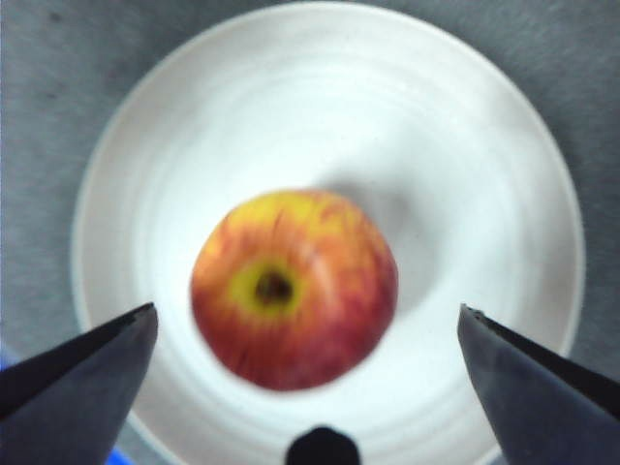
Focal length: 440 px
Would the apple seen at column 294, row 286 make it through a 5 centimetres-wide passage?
No

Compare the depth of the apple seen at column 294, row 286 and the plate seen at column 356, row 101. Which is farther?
Probably the plate.

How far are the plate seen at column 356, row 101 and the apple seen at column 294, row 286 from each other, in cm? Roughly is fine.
About 10 centimetres apart.

